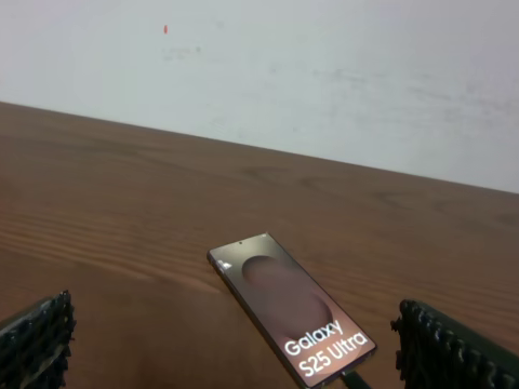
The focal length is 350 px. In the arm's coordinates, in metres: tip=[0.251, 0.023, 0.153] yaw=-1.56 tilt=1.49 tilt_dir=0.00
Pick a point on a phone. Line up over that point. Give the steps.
Phone: pixel (319, 341)
Where the gripper would land: below the image
Offset right in the image ≈ 0.086 m
Offset up in the image ≈ 0.119 m
Image right, in the arm's axes = (cos(yaw), sin(yaw)) = (cos(-1.56), sin(-1.56)) = (0.011, -1.000)
Image up, in the arm's axes = (-sin(yaw), cos(yaw)) = (1.000, 0.011)
Move = offset right * image right + offset up * image up = 0.086 * (0.011, -1.000) + 0.119 * (1.000, 0.011) = (0.120, -0.085) m
Target = tip + move = (0.251, 0.023) + (0.120, -0.085) = (0.371, -0.062) m
Distance to move = sqrt(0.120^2 + (-0.085)^2) = 0.147 m
Already lined up (within 0.02 m)? 0.147 >= 0.02, so no
